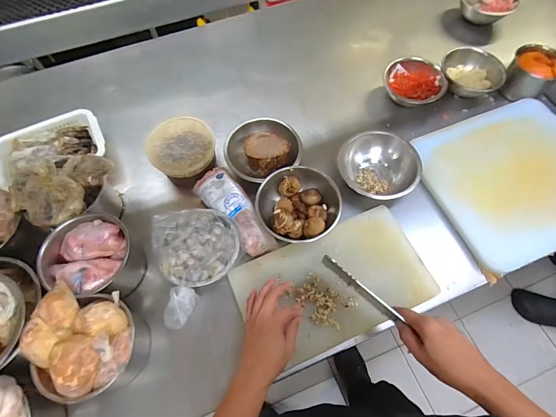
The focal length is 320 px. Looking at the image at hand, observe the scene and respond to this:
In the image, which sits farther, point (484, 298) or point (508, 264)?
point (484, 298)

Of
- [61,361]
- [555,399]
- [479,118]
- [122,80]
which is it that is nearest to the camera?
[61,361]

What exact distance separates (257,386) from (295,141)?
19.78 inches

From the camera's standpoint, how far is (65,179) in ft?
1.897

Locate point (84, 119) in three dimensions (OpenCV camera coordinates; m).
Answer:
(-0.468, -0.214, 0.767)

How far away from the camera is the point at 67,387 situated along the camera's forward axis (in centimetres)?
44.4

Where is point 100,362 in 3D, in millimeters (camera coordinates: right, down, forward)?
(-262, 228, 470)

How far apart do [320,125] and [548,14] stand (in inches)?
35.80

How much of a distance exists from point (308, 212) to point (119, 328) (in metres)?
0.399

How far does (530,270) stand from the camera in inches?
58.08

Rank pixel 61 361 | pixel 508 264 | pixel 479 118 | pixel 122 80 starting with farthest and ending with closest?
1. pixel 122 80
2. pixel 479 118
3. pixel 508 264
4. pixel 61 361

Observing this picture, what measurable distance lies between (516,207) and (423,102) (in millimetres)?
321

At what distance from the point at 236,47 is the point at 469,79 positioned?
62.7 centimetres

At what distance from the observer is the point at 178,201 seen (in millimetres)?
747

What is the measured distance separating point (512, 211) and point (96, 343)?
816mm

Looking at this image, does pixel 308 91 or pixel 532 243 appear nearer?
pixel 532 243

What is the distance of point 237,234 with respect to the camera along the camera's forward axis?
0.625 m

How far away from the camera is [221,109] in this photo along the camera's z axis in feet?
2.766

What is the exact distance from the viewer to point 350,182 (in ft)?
2.319

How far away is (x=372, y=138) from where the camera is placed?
70.3cm

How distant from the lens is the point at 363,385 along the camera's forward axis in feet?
4.133

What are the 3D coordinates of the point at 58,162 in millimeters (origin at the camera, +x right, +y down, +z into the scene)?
(-446, -94, 647)
